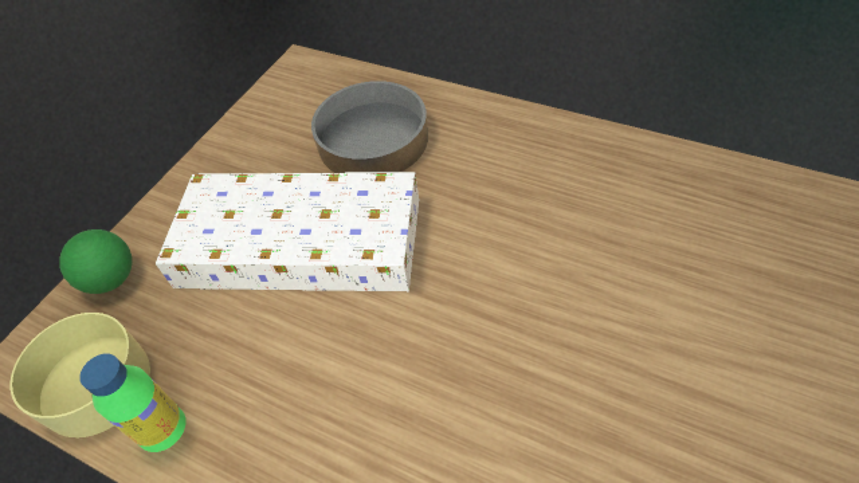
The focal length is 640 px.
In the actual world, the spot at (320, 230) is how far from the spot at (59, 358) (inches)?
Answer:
11
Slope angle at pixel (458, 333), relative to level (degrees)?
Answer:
0
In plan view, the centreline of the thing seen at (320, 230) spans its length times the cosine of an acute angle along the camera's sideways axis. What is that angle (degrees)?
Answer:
4
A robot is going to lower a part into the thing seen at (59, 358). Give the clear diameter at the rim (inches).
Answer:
4
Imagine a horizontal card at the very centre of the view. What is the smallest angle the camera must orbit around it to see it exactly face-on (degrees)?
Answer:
38
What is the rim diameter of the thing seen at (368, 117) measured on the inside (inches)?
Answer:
5
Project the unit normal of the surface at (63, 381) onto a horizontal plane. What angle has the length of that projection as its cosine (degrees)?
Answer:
90
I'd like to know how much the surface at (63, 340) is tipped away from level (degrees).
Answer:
89
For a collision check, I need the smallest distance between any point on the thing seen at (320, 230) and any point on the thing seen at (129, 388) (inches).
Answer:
5
